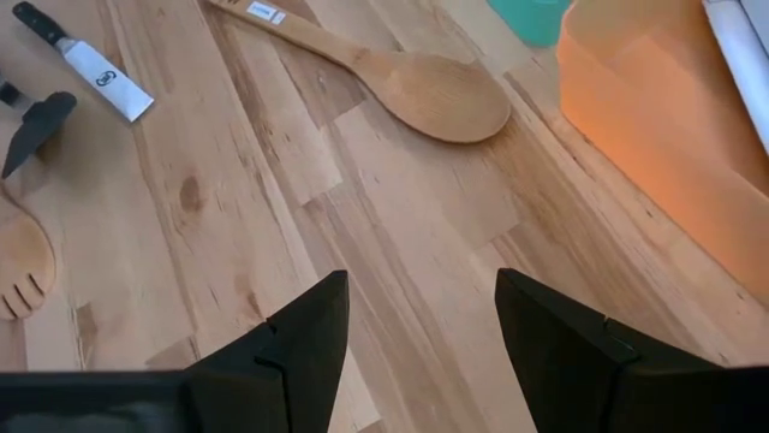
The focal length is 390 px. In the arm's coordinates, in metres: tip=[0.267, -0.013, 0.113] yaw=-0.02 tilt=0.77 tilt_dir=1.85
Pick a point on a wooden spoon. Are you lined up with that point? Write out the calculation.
Wooden spoon: pixel (28, 265)
Where the gripper would land if lowered straight down: (471, 326)
Offset right in the image ≈ -0.330 m
Offset up in the image ≈ 0.048 m
Image right, in the arm's axes = (cos(yaw), sin(yaw)) = (cos(-0.02), sin(-0.02)) = (1.000, -0.020)
Image up, in the arm's axes = (-sin(yaw), cos(yaw)) = (0.020, 1.000)
Move = offset right · image right + offset up · image up = -0.330 · (1.000, -0.020) + 0.048 · (0.020, 1.000) = (-0.329, 0.055) m
New position = tip + move = (0.267, -0.013) + (-0.329, 0.055) = (-0.062, 0.042) m
Distance to move = √((-0.329)² + 0.055²) = 0.334 m
Lined up (within 0.02 m)? 0.334 ≥ 0.02, so no
